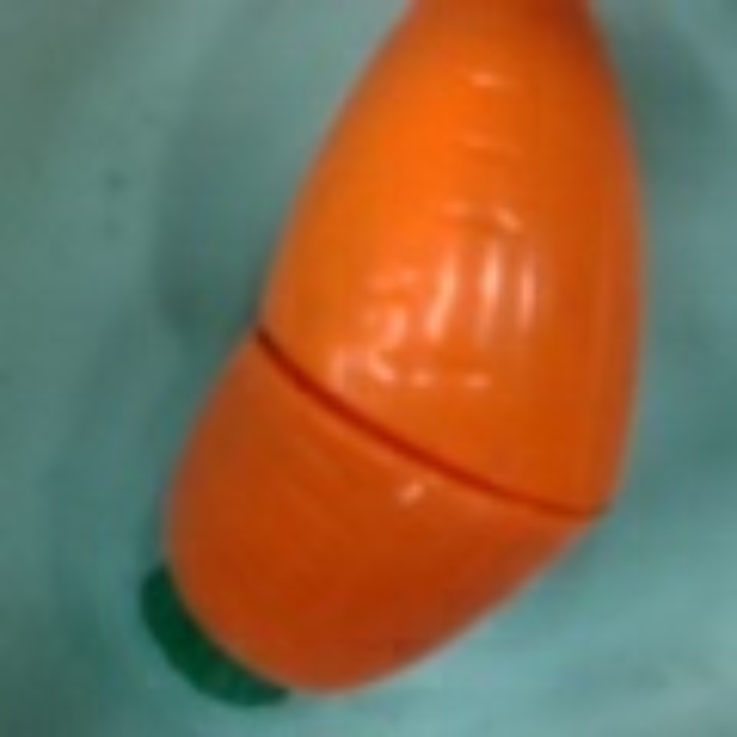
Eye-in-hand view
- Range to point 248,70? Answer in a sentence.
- Relative to the camera, point 248,70 sits at a depth of 0.106 m.
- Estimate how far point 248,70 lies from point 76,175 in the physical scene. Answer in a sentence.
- The Euclidean distance from point 76,175 to point 248,70 measures 0.022 m.
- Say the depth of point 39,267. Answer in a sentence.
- From where the picture was taken, point 39,267 is about 0.102 m away.
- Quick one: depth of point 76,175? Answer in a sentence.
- The photo places point 76,175 at a depth of 0.102 m.
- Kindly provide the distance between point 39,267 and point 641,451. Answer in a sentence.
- The segment joining point 39,267 and point 641,451 has a length of 0.078 m.
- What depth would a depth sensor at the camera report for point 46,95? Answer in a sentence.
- From the viewpoint of this photo, point 46,95 is 0.096 m away.
